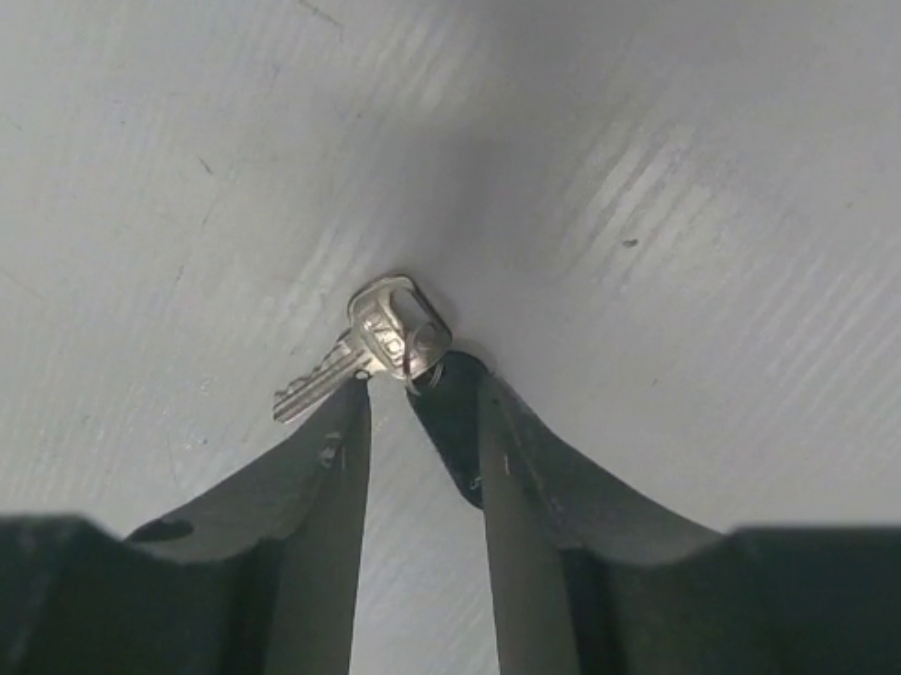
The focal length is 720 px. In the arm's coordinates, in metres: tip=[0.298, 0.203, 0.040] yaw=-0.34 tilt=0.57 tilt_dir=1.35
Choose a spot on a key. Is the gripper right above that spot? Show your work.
Key: at (396, 335)
Where the gripper would land: (431, 349)
Gap right in the picture ≈ -0.008 m
Gap up in the picture ≈ 0.002 m
Picture right, in the arm's axes = (cos(yaw), sin(yaw)) = (cos(-0.34), sin(-0.34)) = (0.943, -0.333)
Picture up, in the arm's axes = (-sin(yaw), cos(yaw)) = (0.333, 0.943)
Move = gap right × picture right + gap up × picture up = -0.008 × (0.943, -0.333) + 0.002 × (0.333, 0.943) = (-0.007, 0.005) m
Goal = tip + move = (0.298, 0.203) + (-0.007, 0.005) = (0.291, 0.208) m
Distance to move = √((-0.007)² + 0.005²) = 0.009 m
Lined up (within 0.02 m)? 0.009 < 0.02, so yes
